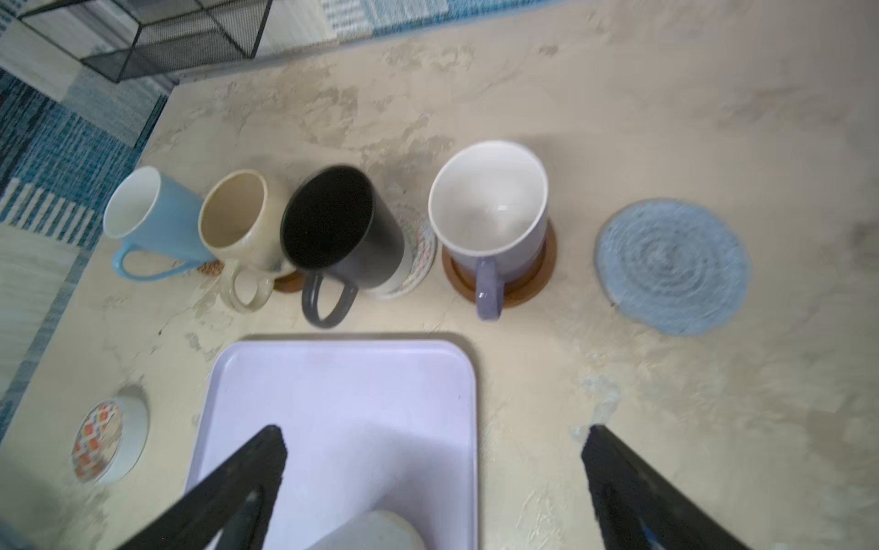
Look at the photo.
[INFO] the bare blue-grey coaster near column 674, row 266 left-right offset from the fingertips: right by 19.9 centimeters
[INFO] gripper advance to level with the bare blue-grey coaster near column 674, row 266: 17.2 centimeters
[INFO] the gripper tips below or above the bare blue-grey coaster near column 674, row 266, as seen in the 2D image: below
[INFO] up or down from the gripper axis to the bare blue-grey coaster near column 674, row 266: down
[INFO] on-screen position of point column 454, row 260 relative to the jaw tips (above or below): above
